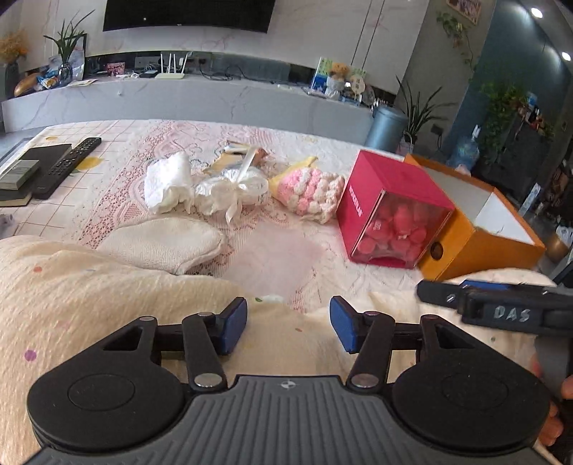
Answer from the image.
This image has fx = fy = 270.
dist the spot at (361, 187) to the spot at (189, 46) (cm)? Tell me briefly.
It comes to 183.8 cm.

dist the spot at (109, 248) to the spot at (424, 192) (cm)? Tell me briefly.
It comes to 37.2 cm.

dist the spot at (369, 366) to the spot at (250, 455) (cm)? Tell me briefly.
It comes to 4.0 cm.

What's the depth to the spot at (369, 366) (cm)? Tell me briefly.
That's 6.5 cm.

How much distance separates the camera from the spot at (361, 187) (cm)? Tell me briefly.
33.9 cm.

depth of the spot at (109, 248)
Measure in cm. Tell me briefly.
Maybe 22.8 cm.

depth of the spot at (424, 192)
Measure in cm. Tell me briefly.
Close to 30.7 cm.

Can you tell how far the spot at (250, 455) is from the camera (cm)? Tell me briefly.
Estimated at 3.9 cm.

